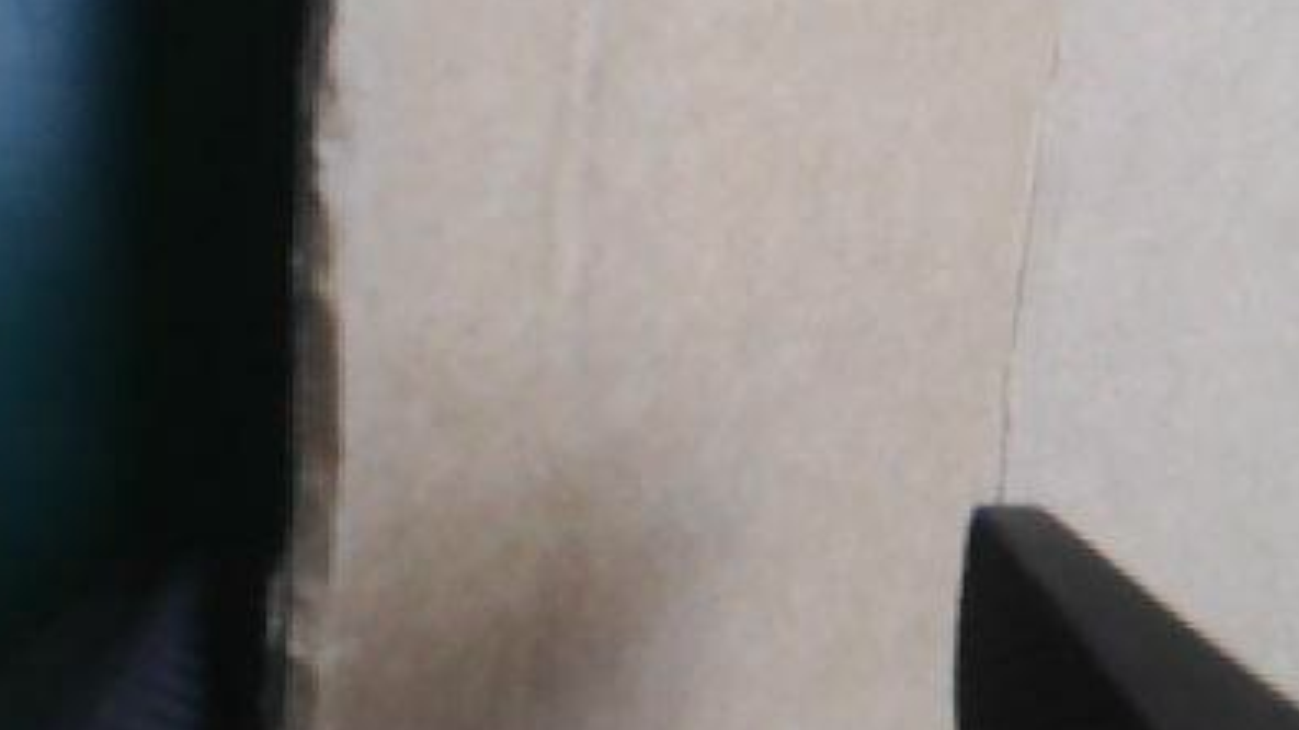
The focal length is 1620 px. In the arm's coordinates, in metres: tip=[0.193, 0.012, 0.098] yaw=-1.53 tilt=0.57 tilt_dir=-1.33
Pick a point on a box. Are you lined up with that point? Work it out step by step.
Box: pixel (688, 166)
Spot straight below the gripper: (553, 609)
Gap right in the picture ~ 0.019 m
Gap up in the picture ~ 0.030 m
Picture right, in the arm's axes = (cos(yaw), sin(yaw)) = (cos(-1.53), sin(-1.53)) = (0.041, -0.999)
Picture up, in the arm's axes = (-sin(yaw), cos(yaw)) = (0.999, 0.041)
Move = gap right * picture right + gap up * picture up = 0.019 * (0.041, -0.999) + 0.030 * (0.999, 0.041) = (0.031, -0.018) m
Target = tip + move = (0.193, 0.012) + (0.031, -0.018) = (0.224, -0.006) m
Length of the move = sqrt(0.031**2 + (-0.018)**2) = 0.036 m
Lined up (within 0.02 m)? 0.036 >= 0.02, so no
